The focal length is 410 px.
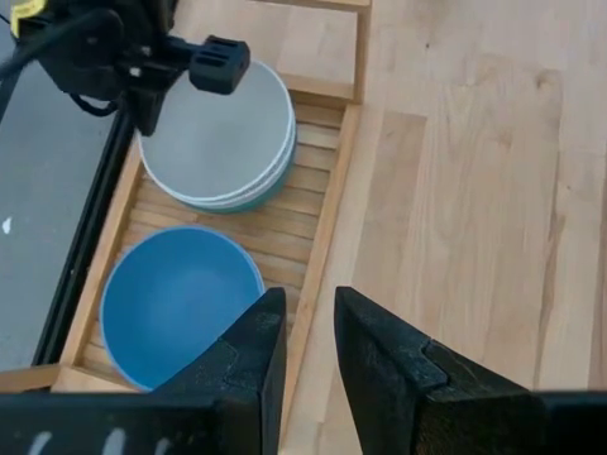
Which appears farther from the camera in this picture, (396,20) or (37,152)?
(37,152)

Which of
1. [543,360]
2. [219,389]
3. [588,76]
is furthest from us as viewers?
[588,76]

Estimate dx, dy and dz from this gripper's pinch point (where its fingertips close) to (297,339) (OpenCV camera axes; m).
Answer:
(-0.010, 0.093, 0.304)

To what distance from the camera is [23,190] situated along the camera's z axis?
142.1cm

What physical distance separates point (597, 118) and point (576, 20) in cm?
12.4

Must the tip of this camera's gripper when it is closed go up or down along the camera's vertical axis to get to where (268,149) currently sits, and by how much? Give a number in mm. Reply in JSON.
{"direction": "up", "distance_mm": 97}

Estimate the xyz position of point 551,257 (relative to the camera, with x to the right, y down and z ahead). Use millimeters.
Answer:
(254, 30, 431)

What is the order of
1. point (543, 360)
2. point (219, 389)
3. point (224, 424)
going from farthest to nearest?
point (543, 360), point (219, 389), point (224, 424)

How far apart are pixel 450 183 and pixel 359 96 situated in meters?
0.139

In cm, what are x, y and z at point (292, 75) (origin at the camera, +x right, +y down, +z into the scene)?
(-1.3, -17.9, 48.2)

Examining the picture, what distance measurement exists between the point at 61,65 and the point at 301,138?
26.9 cm

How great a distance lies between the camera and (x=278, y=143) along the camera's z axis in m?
0.396

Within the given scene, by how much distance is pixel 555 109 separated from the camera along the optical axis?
1.537ft

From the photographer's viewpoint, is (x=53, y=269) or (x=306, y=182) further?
(x=53, y=269)

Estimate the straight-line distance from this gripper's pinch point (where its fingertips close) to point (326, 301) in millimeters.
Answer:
332

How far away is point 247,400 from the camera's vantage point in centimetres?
4.9

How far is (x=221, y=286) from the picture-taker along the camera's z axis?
413mm

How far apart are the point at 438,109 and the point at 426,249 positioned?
0.166 m

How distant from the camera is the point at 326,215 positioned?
446mm

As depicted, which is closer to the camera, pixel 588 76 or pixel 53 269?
pixel 588 76

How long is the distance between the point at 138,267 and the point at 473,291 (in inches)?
13.26

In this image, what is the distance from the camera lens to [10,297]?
1328mm

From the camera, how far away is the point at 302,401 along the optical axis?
41.2cm

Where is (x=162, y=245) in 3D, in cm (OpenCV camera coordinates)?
(-13.6, 1.8, 38.8)

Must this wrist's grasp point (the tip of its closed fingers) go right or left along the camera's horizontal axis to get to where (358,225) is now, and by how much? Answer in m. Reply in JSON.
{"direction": "right", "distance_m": 0.056}

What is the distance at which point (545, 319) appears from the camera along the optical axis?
0.417 m

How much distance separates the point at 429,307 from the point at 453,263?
0.175 ft
